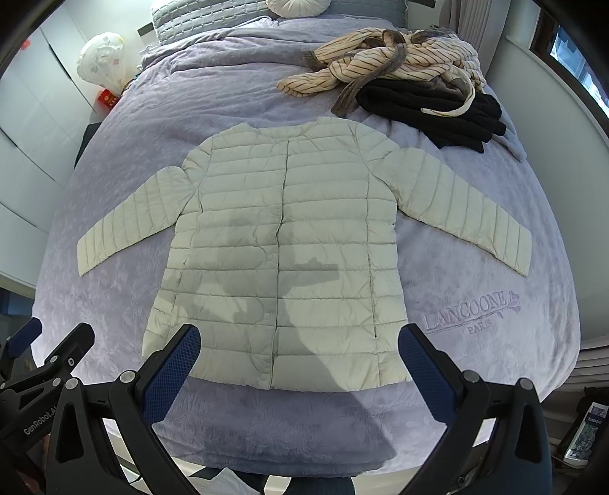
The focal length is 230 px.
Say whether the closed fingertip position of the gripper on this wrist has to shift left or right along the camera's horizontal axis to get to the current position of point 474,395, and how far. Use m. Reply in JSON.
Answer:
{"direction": "right", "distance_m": 0.059}

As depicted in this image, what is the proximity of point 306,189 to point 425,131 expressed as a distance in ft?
1.170

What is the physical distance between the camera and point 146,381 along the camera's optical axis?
0.065 m

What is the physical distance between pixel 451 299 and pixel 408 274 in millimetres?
92

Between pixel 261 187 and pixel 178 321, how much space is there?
11.11 inches

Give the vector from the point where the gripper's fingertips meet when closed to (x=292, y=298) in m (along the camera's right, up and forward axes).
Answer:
(-0.011, -0.021, 0.213)

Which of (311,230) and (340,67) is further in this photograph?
(340,67)

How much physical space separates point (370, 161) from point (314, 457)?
1.678 feet

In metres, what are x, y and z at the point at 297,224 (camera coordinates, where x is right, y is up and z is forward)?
(-0.002, 0.058, 0.381)

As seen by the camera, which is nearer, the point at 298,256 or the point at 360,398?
the point at 360,398

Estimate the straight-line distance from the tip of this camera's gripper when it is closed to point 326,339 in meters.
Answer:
0.201

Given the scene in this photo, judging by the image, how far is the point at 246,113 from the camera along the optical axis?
551 millimetres

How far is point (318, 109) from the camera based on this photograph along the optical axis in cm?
53.1

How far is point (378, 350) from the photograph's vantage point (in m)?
0.299

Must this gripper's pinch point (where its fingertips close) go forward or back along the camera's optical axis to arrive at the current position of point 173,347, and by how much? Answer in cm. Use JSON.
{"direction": "back", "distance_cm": 4.0}

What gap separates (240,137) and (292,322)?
0.418 meters

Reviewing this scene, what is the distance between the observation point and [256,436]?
0.891 ft

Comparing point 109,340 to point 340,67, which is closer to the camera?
point 109,340

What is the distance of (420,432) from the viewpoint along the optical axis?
245 mm

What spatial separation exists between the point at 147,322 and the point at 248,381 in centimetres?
23.7

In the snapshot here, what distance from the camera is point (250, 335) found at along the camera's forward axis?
0.322 m

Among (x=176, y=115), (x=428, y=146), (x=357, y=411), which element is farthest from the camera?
(x=176, y=115)

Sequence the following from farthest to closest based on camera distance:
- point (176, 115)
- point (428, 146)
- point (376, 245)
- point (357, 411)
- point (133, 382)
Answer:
point (176, 115) → point (428, 146) → point (376, 245) → point (357, 411) → point (133, 382)

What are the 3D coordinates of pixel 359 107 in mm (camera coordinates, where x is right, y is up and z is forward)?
(160, 400, 505)

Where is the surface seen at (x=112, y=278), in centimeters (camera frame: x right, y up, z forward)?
(-43.5, -4.5, 41.4)

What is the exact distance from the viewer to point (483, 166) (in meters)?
0.419

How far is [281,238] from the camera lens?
376 millimetres
